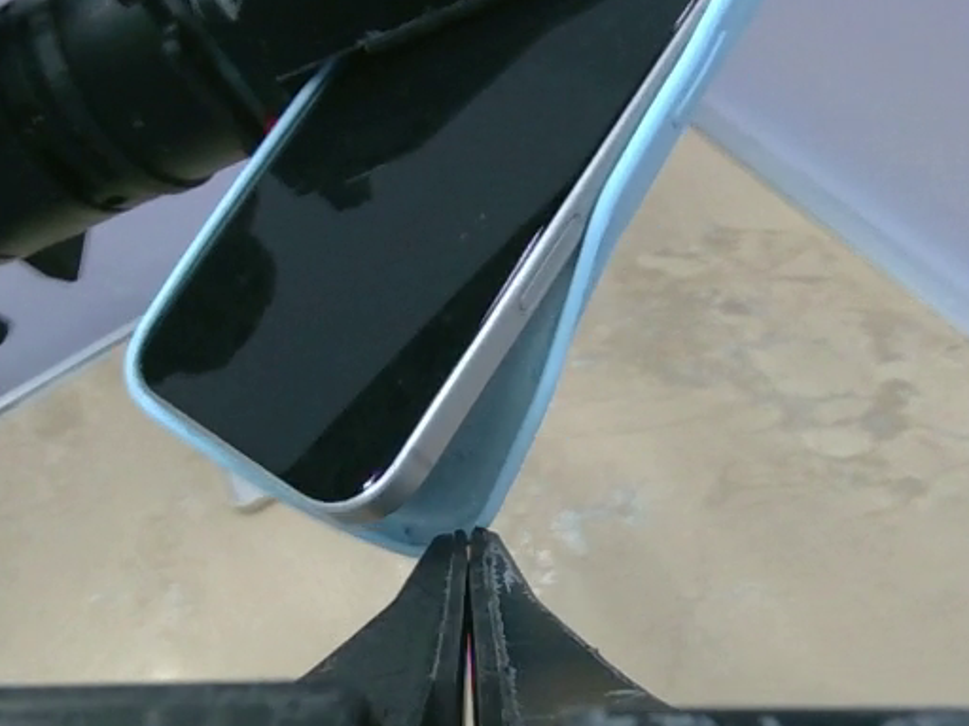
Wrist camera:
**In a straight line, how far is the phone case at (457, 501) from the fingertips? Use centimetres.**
Looks like 2.5 centimetres.

